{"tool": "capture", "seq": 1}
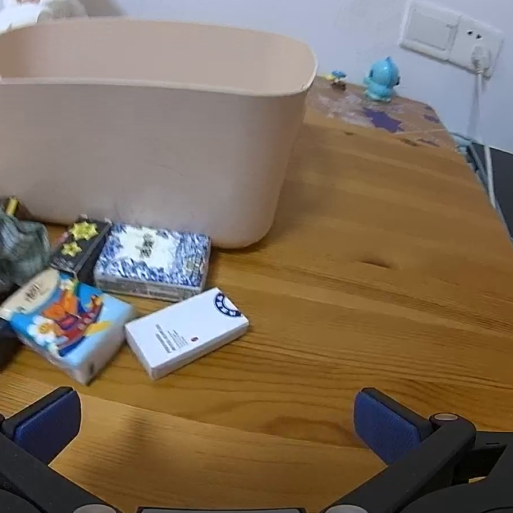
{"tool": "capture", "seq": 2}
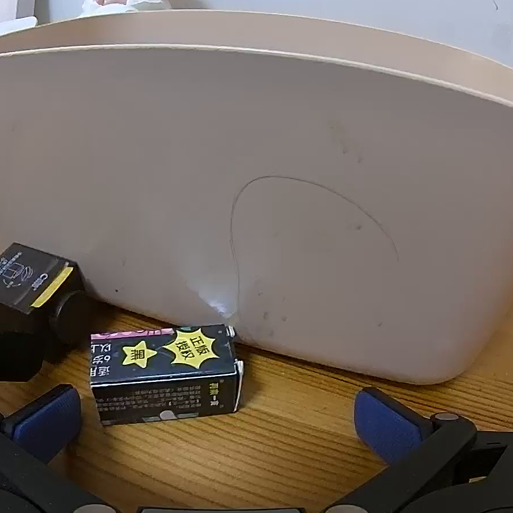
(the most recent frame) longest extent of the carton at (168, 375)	0.05 metres
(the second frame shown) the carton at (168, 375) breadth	0.03 metres
